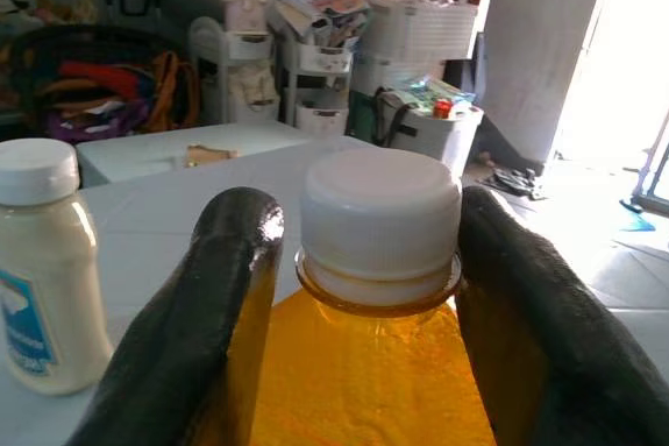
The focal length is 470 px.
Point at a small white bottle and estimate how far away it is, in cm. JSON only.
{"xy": [40, 224], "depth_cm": 22.8}
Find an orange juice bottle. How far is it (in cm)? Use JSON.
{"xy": [368, 391], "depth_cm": 9.0}
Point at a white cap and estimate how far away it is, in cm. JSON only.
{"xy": [26, 171], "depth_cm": 22.0}
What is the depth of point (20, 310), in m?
0.239
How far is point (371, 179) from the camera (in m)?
0.083
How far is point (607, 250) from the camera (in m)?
0.527
